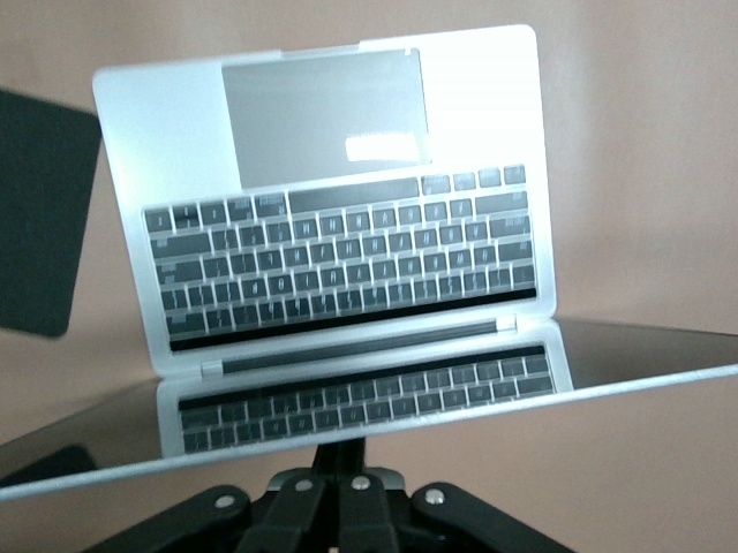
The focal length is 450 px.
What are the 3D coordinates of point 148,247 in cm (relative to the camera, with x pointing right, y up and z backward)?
(-15.6, 2.4, -30.8)

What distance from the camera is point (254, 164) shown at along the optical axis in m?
0.31

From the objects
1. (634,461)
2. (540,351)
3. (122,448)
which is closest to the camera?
(122,448)

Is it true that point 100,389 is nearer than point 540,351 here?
No

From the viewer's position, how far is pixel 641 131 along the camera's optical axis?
1.087ft

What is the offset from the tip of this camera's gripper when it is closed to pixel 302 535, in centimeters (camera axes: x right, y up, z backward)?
(-0.4, 1.0, 7.2)

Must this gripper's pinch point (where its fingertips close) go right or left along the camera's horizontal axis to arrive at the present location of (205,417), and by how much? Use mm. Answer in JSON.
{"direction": "left", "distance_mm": 88}

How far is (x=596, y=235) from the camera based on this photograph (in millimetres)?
340

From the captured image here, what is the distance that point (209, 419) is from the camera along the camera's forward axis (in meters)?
0.26

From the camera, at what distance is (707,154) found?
338 mm

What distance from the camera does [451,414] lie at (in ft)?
0.78

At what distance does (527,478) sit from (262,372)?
0.757 ft

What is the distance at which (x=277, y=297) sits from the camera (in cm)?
32.0

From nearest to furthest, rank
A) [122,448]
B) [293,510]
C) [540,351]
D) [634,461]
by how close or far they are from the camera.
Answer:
[293,510], [122,448], [540,351], [634,461]

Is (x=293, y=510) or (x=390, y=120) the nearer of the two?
(x=293, y=510)

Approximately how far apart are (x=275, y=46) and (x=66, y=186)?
0.17 meters

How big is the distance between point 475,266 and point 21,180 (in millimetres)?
321

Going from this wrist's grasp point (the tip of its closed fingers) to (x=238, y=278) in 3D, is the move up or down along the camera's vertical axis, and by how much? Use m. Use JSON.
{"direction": "up", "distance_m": 0.065}

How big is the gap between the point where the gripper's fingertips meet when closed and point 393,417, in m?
0.09

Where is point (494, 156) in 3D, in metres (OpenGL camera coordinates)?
(0.087, 0.090, -0.321)

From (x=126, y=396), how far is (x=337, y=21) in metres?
0.30

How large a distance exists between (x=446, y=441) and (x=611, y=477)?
0.15 metres

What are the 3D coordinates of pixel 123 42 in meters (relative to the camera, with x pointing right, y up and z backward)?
(-0.165, 0.159, -0.294)

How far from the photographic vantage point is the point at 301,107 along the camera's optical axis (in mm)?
304

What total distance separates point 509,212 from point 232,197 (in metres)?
0.20

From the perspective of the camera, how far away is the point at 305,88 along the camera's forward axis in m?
0.30
